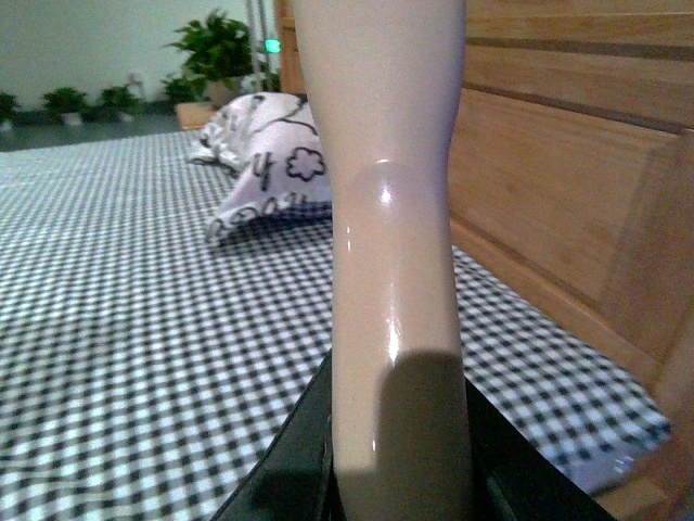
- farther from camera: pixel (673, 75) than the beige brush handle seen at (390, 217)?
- Yes
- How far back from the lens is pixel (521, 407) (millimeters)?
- ~428 mm
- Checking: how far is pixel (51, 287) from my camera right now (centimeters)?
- ~63.5 cm
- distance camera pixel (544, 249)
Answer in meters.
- ~0.558 m
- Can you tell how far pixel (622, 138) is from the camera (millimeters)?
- ~443 mm
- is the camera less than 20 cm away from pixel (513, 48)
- No
